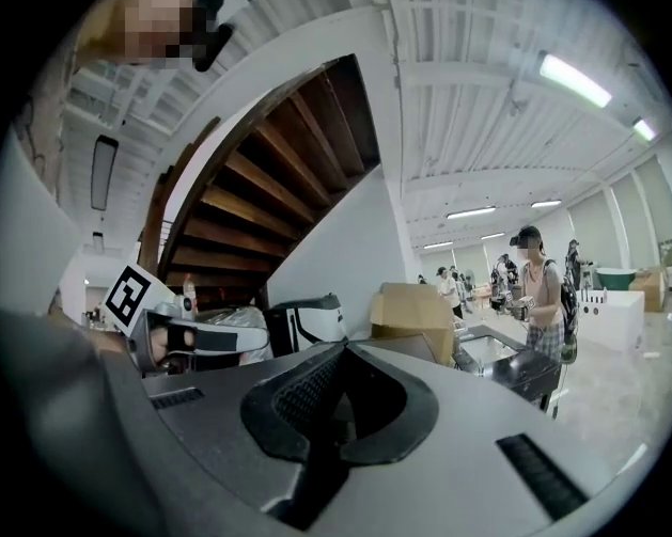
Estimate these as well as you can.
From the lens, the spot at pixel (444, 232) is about 383.7 centimetres away.
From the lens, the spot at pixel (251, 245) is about 146.1 centimetres away.
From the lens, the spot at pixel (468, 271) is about 399.8 centimetres away.
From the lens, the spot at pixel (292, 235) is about 177.4 centimetres away.
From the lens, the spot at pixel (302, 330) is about 127.0 centimetres away.
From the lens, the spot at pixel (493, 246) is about 373.7 centimetres away.
